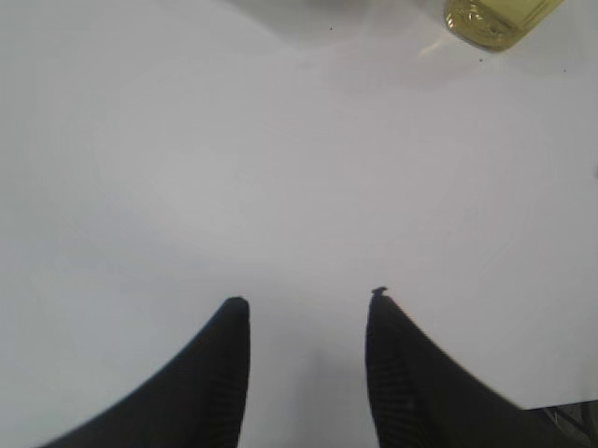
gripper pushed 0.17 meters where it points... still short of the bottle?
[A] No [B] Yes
B
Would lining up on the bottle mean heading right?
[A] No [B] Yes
B
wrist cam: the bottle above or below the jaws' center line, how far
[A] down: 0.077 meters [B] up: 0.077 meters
B
